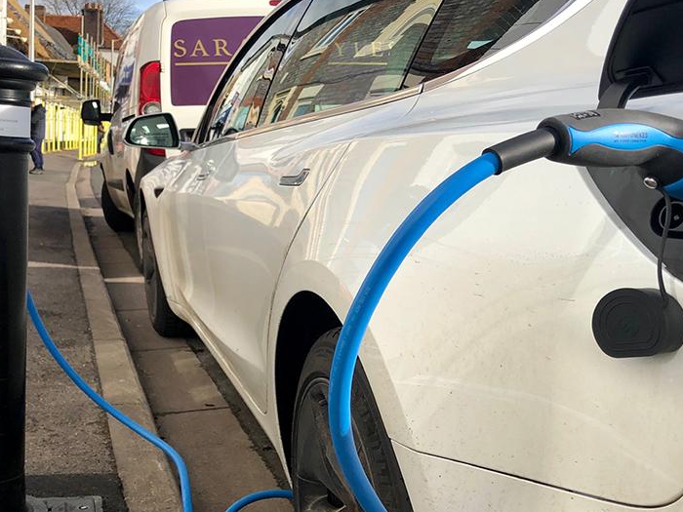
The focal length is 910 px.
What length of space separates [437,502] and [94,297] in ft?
16.0

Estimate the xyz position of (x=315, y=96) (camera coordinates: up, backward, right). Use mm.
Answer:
(494, -2796, -80)

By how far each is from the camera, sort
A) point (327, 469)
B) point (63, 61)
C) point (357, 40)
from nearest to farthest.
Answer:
1. point (327, 469)
2. point (357, 40)
3. point (63, 61)

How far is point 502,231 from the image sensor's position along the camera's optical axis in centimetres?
143

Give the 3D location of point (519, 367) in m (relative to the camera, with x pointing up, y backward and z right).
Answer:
(-0.17, -1.36, 0.27)

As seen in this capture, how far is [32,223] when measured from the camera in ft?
33.4

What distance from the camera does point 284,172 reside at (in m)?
2.54

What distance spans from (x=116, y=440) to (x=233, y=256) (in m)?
0.94

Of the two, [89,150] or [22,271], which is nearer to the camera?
[22,271]

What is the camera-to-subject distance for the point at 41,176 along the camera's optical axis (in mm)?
18532

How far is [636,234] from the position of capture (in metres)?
1.24

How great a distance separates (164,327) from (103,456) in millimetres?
1951

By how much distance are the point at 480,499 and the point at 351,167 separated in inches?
34.1

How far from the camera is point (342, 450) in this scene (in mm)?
1405

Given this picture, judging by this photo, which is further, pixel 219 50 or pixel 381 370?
pixel 219 50

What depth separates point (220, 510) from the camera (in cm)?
317

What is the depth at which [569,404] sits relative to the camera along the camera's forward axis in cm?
129

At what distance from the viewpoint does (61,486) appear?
3.05 metres

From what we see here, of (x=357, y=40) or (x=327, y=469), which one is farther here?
(x=357, y=40)

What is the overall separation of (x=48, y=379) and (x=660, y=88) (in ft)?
11.3

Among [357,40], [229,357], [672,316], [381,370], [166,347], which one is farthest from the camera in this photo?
[166,347]

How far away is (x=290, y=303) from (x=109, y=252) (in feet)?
22.7

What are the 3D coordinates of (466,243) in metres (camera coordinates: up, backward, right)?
(0.02, -1.51, 0.21)
